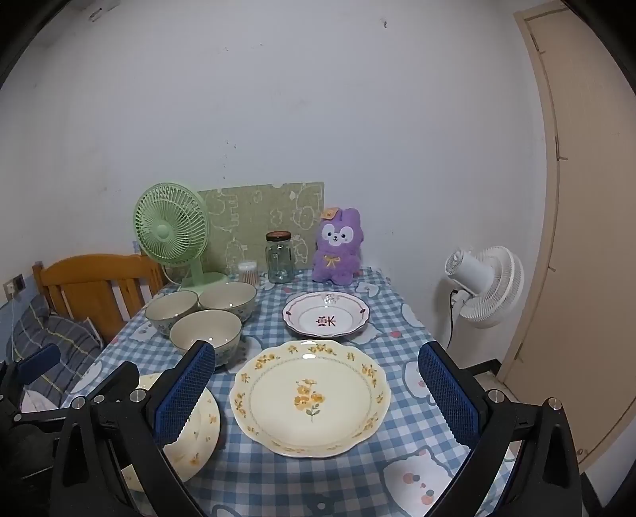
Q: In this picture, how far from the camera is the surface at (338,130)? A rough figure will do.
A: 65 cm
Q: In this picture, how far from the camera is the scalloped plate at (310,398)? A rough figure will do.
A: 32 cm
Q: In this picture, how far from the camera is the checked tablecloth at (318,477)? A rough figure will do.
A: 20 cm
Q: In this picture, how far from the camera is the purple plush toy at (337,251)? A rough figure will do.
A: 67 cm
Q: In this picture, how far from the camera is the surface at (249,459)? A rough figure will do.
A: 22 cm
Q: In this picture, how far from the camera is the surface at (501,359)? A rough figure will do.
A: 110 cm
Q: What's the camera-distance offset of the surface at (292,184) beyond the surface at (276,428)? A rough figure will do.
A: 44 cm
Q: How far back from the lens is the surface at (273,192)? A rough figure will do.
A: 70 cm
